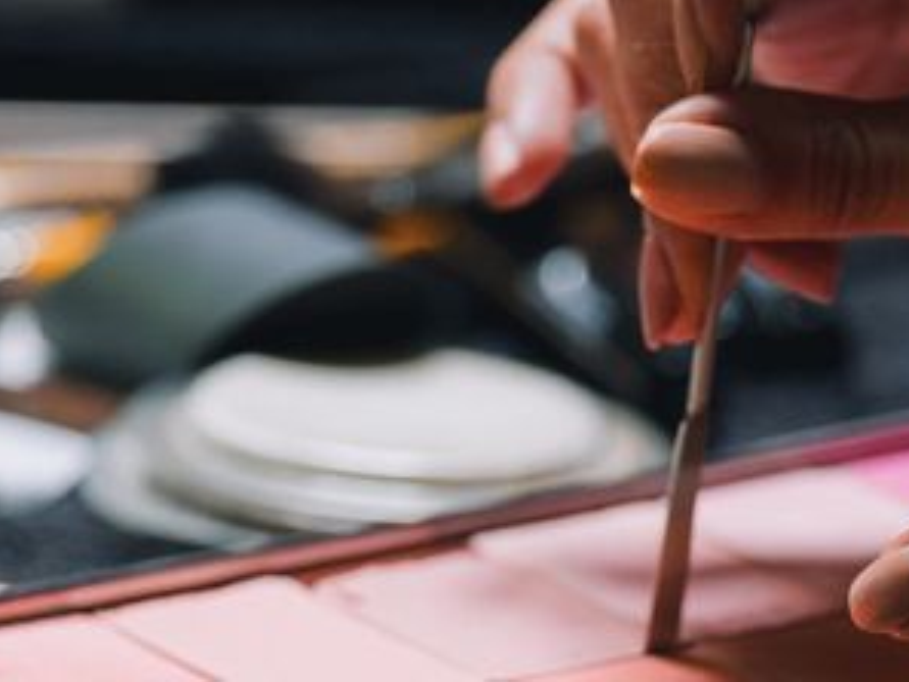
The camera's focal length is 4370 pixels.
Q: Need depth of the stack of white plate from the camera.
A: 0.802 metres
Q: distance from camera to the thin metal tool at pixel (x=708, y=347)?
A: 0.704 metres
Q: How far does point (x=292, y=463) lie from the point of view of this shot?
A: 0.797 metres
Q: What's the z-distance of point (x=794, y=194) from the camera?
A: 0.694 metres
Q: Distance from point (x=16, y=396) to the thin metal tool at pixel (x=708, y=347)?
A: 0.228 metres
